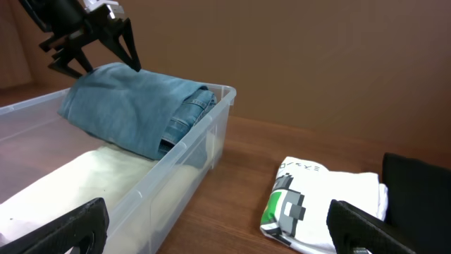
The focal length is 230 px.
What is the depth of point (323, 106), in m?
0.571
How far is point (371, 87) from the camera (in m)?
0.518
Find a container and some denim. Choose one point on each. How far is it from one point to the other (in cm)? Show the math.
Container: pixel (43, 142), depth: about 35.8 cm
Denim: pixel (138, 109), depth: about 34.7 cm
Gap across the image: about 16.3 cm
Depth gap = 35.8 - 34.7 = 1.1 cm
Total distance = sqrt(gap across the image^2 + depth gap^2) = sqrt(16.3^2 + 1.1^2) = 16.3 cm
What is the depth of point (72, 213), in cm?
7.5
